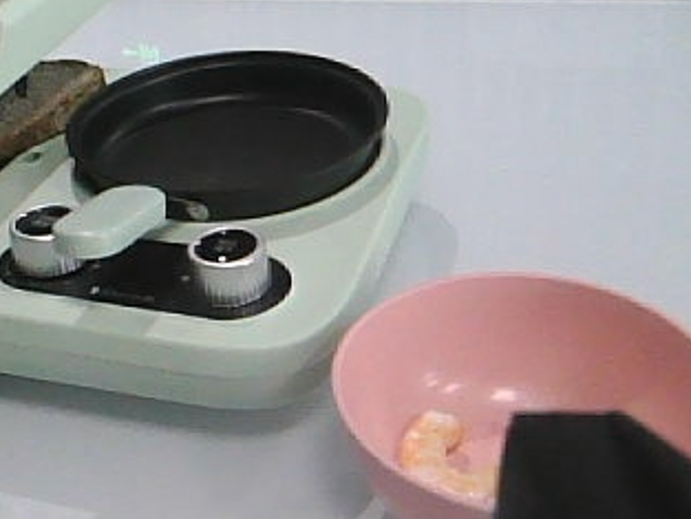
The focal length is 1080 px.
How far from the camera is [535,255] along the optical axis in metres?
0.57

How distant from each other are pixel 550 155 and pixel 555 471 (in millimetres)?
582

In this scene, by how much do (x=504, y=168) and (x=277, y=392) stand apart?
10.83 inches

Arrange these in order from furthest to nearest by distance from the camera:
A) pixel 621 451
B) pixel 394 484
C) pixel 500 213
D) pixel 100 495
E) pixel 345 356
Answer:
pixel 500 213 → pixel 100 495 → pixel 345 356 → pixel 394 484 → pixel 621 451

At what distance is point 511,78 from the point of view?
762 millimetres

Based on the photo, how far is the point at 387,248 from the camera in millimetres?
504

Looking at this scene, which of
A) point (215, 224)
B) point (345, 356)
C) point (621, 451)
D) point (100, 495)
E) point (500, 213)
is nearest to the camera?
point (621, 451)

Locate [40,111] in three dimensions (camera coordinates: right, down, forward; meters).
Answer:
(-0.164, -0.080, 0.570)

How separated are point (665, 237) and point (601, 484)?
51.0cm

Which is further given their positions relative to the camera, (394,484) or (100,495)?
(100,495)

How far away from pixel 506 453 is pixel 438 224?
1.634 feet

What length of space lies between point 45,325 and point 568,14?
0.57 meters

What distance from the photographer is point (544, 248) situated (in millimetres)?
577

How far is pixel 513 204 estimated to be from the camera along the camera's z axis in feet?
2.03

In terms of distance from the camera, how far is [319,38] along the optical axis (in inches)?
33.23

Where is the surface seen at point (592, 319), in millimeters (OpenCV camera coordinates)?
(94, 22, 439)

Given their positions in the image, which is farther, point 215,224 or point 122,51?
point 122,51

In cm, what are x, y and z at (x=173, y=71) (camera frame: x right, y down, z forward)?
(-9.6, -10.6, 60.1)

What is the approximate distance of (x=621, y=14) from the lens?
0.86m

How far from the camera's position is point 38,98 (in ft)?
1.91

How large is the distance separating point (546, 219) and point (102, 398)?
10.21 inches

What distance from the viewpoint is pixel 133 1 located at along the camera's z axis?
0.94 m

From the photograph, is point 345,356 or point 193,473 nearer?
point 345,356
